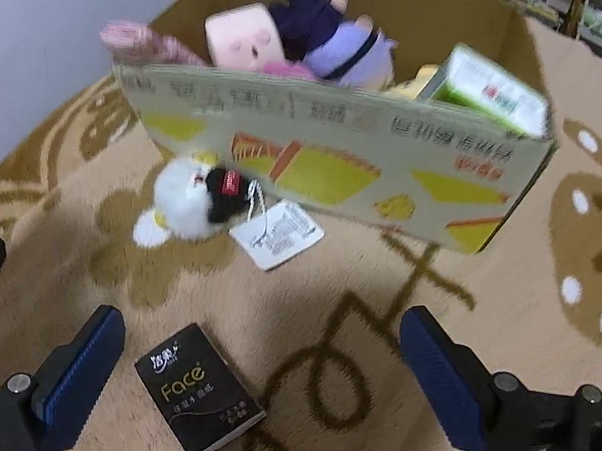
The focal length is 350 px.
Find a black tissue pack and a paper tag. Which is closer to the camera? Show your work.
Black tissue pack: pixel (201, 390), depth ~ 16.0 cm
Paper tag: pixel (276, 234), depth ~ 22.8 cm
Comparison: 16.0 < 22.8
Closer: black tissue pack
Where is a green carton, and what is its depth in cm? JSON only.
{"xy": [487, 96], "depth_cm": 11.5}
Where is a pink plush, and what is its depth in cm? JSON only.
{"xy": [243, 41], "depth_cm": 23.6}
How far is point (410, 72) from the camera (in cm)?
25.6
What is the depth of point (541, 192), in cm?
20.6
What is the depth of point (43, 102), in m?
0.950
